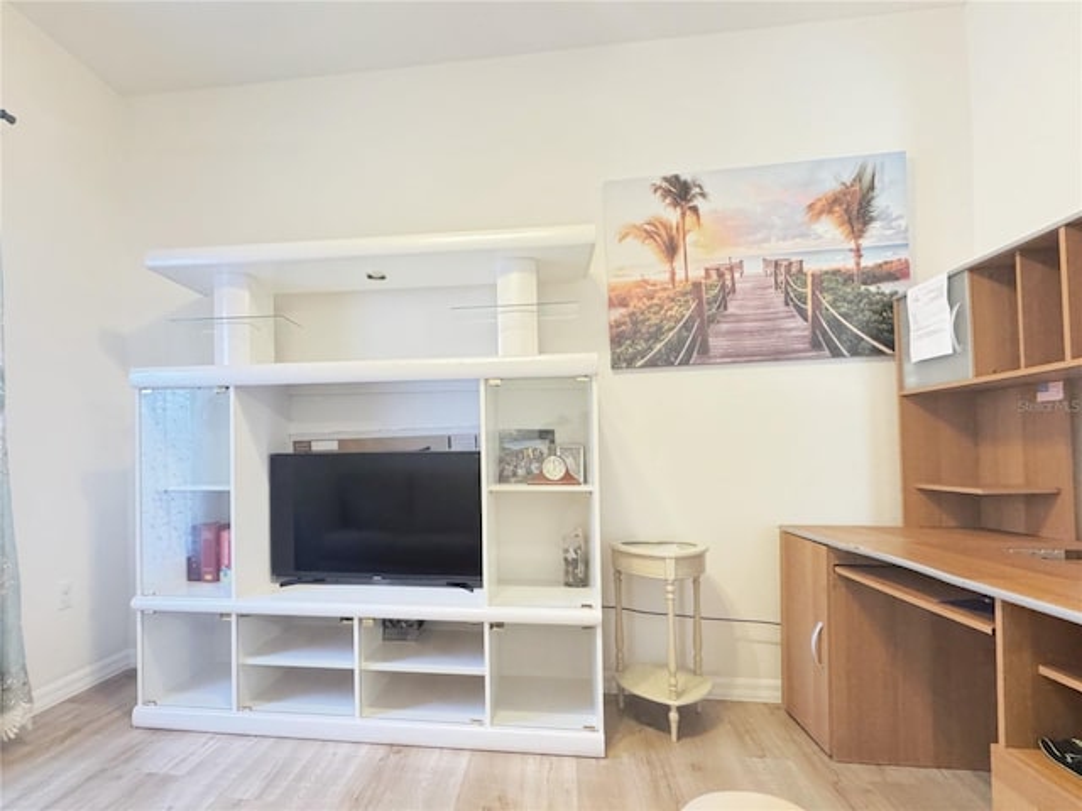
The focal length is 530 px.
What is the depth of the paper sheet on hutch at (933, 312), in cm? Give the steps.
Edges: (928, 279), (933, 359)
True size ≈ 30.3 cm
Size in pixels = √((933 − 928)² + (359 − 279)²) = 80 px
Distance from the camera = focal length × true size / size in pixels = 530 × 30.3 / 80 = 200.7 cm
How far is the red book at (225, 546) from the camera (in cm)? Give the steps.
Edges: (224, 523), (224, 574)
True size ≈ 23.4 cm
Size in pixels = 574 − 523 = 51 px
Distance from the camera = focal length × true size / size in pixels = 530 × 23.4 / 51 = 243.2 cm
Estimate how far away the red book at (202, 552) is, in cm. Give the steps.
Edges: (205, 522), (202, 582)
True size ≈ 27.7 cm
Size in pixels = √((205 − 202)² + (582 − 522)²) = 60 px
Distance from the camera = focal length × true size / size in pixels = 530 × 27.7 / 60 = 244.7 cm
